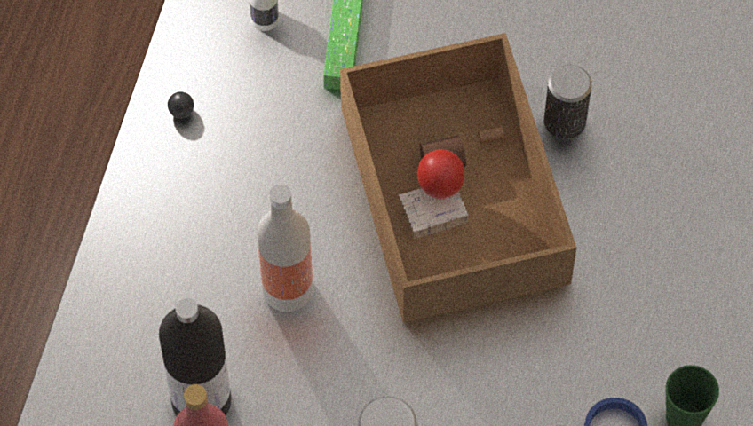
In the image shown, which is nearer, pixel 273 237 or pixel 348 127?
pixel 273 237

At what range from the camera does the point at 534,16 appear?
3889 mm

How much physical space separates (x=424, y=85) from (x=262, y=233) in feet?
1.487

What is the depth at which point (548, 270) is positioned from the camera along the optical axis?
11.826 ft

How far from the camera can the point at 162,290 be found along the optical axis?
3.664 m

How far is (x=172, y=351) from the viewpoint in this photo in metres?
3.353

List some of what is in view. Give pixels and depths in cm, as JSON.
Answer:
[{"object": "cylinder", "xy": [491, 135], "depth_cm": 376.4}, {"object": "cup", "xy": [690, 396], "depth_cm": 355.8}]

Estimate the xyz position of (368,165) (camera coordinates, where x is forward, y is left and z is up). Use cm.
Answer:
(362.8, 1.2, 7.0)

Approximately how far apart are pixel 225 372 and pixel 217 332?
11.5cm

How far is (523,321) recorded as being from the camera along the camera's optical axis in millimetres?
3640

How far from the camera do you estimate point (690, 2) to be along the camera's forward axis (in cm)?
390.2

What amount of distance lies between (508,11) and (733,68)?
0.367 m

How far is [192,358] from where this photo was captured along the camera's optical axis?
3.351 meters

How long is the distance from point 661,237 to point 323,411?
58.2 centimetres

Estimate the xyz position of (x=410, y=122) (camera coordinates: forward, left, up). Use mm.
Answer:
(3795, -53, 140)

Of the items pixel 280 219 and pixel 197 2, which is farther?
pixel 197 2

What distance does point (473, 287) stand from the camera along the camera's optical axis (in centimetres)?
359.3
